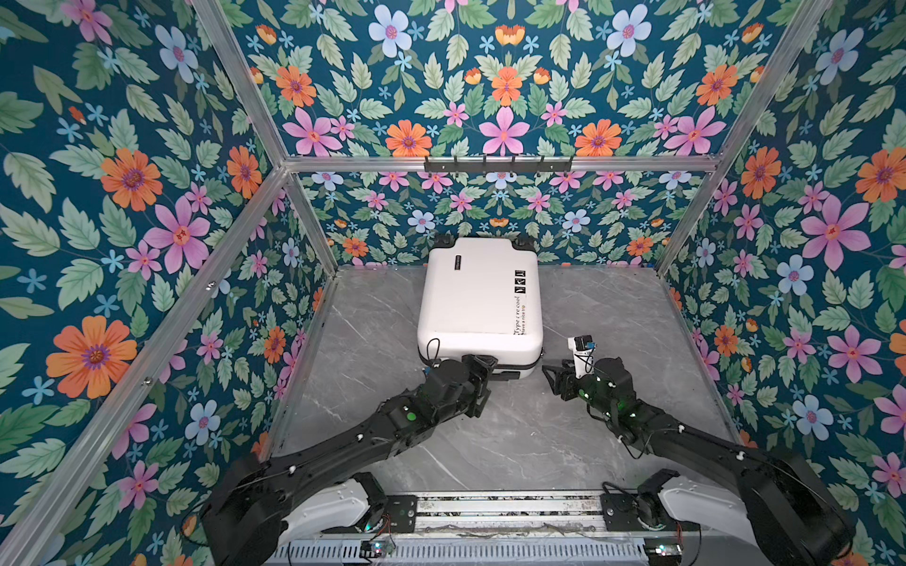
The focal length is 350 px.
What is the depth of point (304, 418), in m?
0.897
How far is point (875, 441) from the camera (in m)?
0.606
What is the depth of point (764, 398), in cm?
83.7
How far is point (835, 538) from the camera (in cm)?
41.5
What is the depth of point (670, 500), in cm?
61.8
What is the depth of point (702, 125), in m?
0.877
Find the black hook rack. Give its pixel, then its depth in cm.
(455, 166), 93.3 cm
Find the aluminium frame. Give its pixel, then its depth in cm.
(155, 345), 57.4 cm
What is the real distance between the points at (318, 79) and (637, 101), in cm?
75.2
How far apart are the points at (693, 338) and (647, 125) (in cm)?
65.3
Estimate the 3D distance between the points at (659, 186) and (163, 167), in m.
1.169
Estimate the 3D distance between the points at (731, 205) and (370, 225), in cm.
104.8
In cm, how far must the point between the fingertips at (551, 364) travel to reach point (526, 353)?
8.7
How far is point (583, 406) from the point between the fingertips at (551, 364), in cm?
15.8
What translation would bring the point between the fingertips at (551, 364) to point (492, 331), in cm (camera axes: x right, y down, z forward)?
-15.0, -8.7, -5.6
